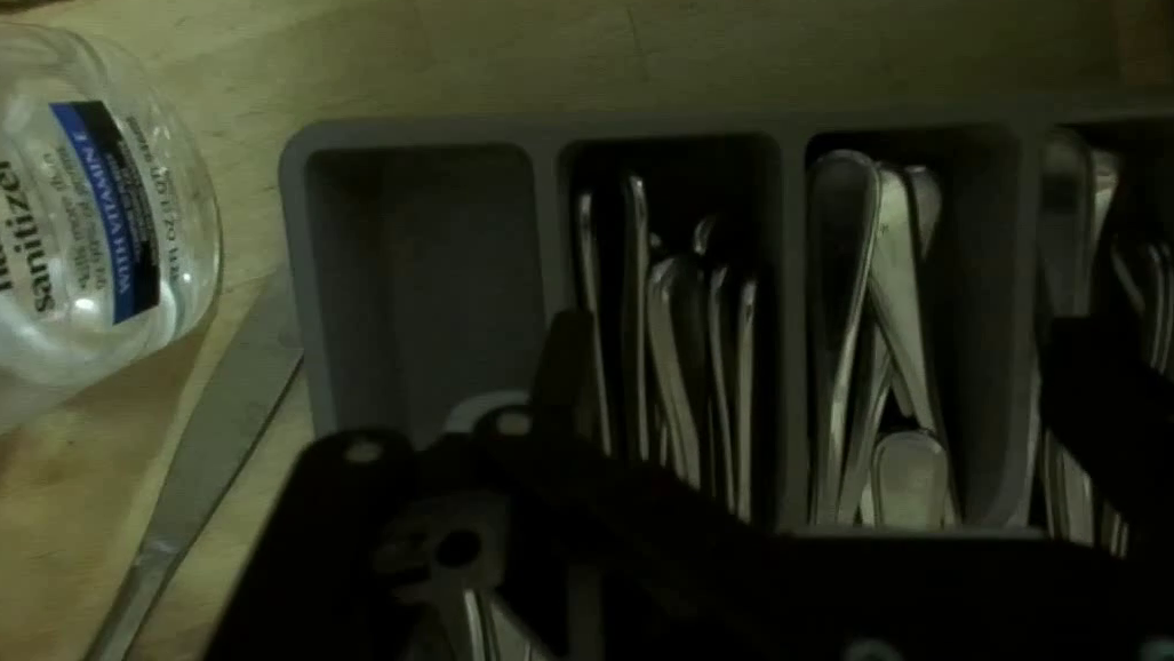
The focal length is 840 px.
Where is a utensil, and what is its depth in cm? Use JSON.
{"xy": [253, 373], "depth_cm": 27.2}
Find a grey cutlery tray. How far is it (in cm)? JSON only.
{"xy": [425, 199], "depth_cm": 25.9}
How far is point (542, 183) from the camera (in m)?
0.221
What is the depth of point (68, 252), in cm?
19.4
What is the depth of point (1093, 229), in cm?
25.4
